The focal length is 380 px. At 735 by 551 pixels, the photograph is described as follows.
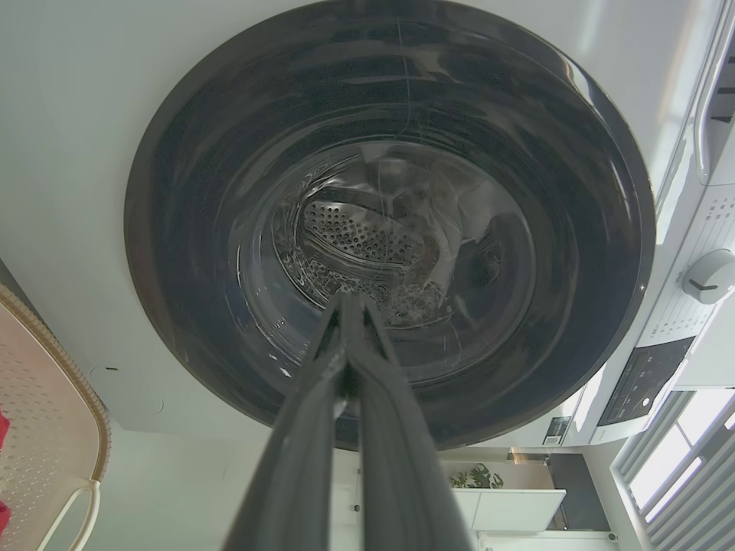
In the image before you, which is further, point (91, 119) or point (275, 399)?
point (275, 399)

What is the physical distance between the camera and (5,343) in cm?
32.7

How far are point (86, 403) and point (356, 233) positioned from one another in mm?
350

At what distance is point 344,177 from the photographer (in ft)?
1.145

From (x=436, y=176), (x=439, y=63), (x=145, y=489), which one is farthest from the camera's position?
(x=145, y=489)

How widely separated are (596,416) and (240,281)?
1.446 feet

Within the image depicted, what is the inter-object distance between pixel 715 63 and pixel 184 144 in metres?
0.389

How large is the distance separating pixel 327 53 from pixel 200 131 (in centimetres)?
11.1

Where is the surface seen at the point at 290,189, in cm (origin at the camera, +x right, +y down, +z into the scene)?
(-7.2, -8.0, 34.3)

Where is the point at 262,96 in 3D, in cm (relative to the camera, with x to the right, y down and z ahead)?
(-7.6, -12.9, 26.1)

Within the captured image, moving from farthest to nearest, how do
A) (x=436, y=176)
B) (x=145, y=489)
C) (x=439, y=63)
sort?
(x=145, y=489), (x=436, y=176), (x=439, y=63)

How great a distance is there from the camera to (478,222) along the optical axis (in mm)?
363

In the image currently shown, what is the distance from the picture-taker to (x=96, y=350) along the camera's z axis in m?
0.464

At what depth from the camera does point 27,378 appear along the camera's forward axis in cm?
36.1

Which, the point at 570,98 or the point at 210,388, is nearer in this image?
the point at 570,98

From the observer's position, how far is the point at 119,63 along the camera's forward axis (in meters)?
0.264

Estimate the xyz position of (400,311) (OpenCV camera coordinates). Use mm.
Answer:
(40, 43, 458)

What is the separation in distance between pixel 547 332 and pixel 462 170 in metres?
0.184

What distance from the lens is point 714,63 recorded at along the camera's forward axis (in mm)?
259

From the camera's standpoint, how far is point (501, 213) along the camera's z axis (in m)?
0.338

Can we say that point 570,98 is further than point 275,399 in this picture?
No

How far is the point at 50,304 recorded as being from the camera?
0.421 meters

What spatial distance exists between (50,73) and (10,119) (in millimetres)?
68
